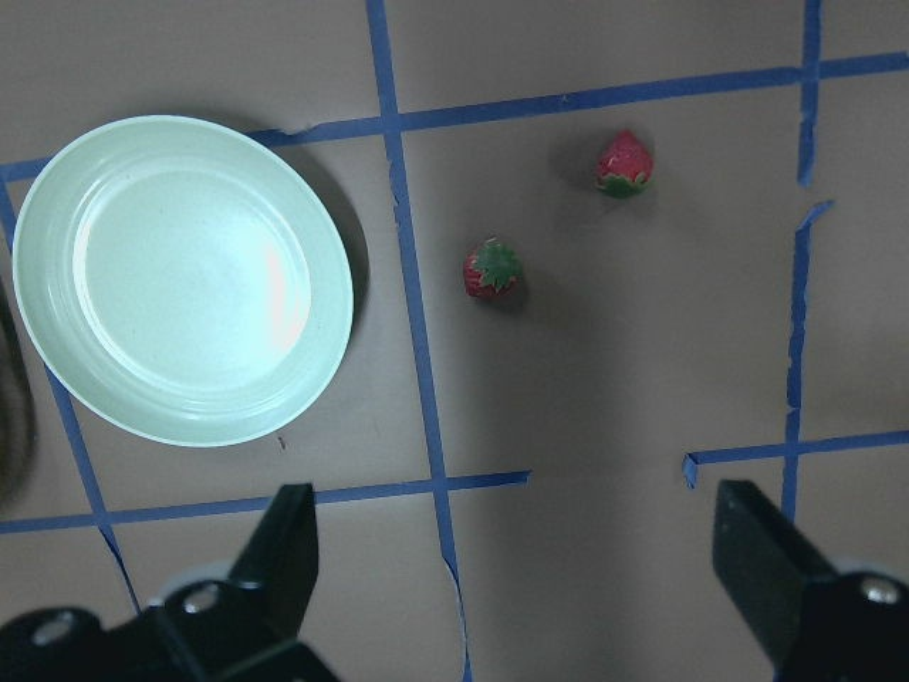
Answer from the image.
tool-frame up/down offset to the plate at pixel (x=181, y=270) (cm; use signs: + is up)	+2.8
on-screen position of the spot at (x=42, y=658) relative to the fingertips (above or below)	below
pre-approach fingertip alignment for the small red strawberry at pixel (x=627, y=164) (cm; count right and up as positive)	(+7.0, +8.9)
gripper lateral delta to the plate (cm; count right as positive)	-18.8
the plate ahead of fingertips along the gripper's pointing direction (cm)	24.7
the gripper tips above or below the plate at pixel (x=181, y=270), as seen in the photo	below
